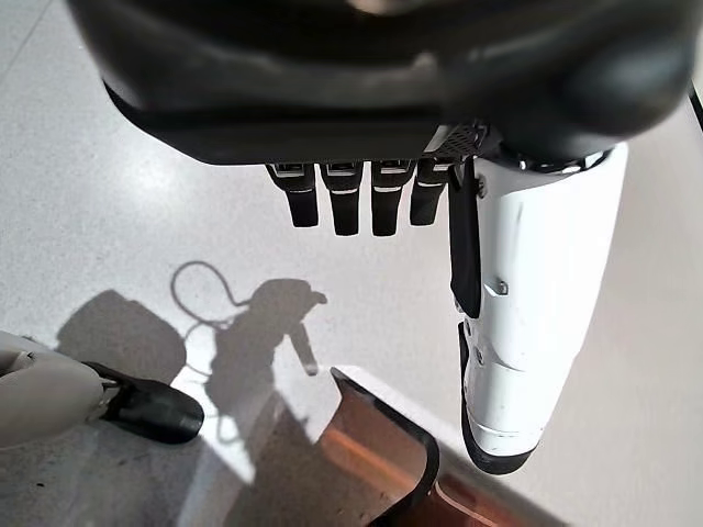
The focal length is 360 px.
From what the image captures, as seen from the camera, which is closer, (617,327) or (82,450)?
(82,450)

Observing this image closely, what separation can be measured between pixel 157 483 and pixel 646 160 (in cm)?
141.0

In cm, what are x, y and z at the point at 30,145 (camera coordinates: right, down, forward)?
(-47.7, -16.4, 51.1)

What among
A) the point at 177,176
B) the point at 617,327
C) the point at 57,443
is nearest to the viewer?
the point at 57,443

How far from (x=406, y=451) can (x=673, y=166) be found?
123.7cm

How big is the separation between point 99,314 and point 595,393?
0.890 meters

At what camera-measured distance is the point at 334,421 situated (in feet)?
1.752

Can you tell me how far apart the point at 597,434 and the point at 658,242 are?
1.934 feet

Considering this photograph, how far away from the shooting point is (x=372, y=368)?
0.580 metres

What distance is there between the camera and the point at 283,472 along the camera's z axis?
0.490 metres

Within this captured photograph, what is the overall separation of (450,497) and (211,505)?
1.249 ft

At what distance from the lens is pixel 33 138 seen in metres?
0.514

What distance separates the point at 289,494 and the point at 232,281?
309 mm

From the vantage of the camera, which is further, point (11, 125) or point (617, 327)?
point (617, 327)

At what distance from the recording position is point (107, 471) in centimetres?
42.6

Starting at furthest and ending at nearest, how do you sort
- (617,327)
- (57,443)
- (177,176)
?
(617,327) → (177,176) → (57,443)

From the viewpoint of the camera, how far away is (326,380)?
548mm

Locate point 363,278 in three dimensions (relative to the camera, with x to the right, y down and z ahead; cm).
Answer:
(0.4, 3.4, 62.3)

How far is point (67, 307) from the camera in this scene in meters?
0.464

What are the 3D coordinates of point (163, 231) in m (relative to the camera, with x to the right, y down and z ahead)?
(-0.296, -0.042, 0.533)

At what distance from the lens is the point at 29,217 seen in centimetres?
48.1

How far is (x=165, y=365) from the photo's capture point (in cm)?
48.1

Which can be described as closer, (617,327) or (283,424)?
(283,424)
